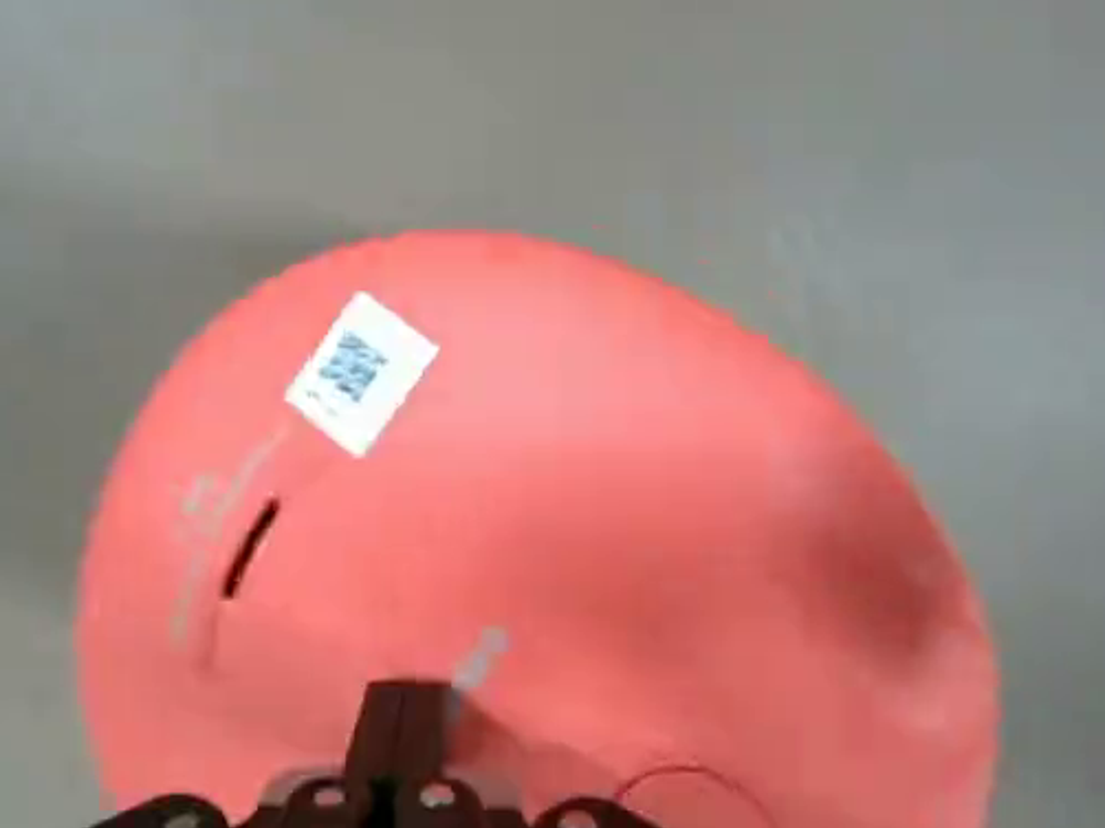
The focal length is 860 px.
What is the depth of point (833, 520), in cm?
14.2
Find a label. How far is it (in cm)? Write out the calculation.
Location: (359, 375)
Endpoints: (321, 430), (400, 318)
Size in pixels = sqrt((400 - 321)^2 + (430 - 318)^2) = 137 px
Physical size ≈ 2.6 cm
Depth = focal length * physical size / size in pixels = 860 * 2.6 / 137 = 16.3 cm
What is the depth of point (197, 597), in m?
0.17
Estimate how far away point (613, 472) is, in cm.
15.2
